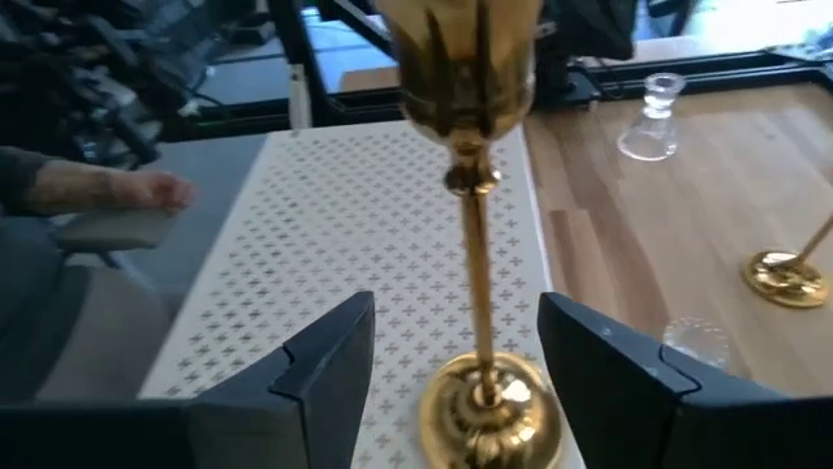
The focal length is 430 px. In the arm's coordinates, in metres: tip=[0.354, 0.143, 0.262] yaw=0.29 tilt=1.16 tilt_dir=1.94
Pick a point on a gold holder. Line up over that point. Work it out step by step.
Gold holder: at (480, 261)
Spot straight below the gripper: (492, 447)
Gap right in the image ~ 0.005 m, after correcting for the viewing angle (in raw pixels, the point is left of the landing spot)
Gap up in the image ~ 0.011 m
Image right, in the arm's axes = (cos(yaw), sin(yaw)) = (cos(0.29), sin(0.29)) = (0.958, 0.286)
Image up, in the arm's axes = (-sin(yaw), cos(yaw)) = (-0.286, 0.958)
Move = gap right * image right + gap up * image up = 0.005 * (0.958, 0.286) + 0.011 * (-0.286, 0.958) = (0.002, 0.012) m
New position = tip + move = (0.354, 0.143) + (0.002, 0.012) = (0.356, 0.155) m
Distance to move = sqrt(0.002**2 + 0.012**2) = 0.012 m
Lined up before moving (within 0.02 m)? 0.012 < 0.02, so yes
